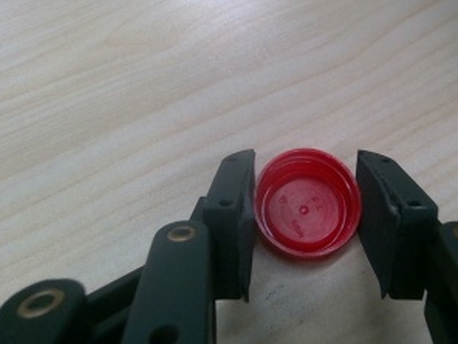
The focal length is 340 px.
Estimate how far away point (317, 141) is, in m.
0.122
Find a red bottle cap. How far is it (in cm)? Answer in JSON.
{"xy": [307, 203], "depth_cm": 9.2}
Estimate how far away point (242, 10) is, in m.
0.149
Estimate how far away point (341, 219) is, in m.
0.090
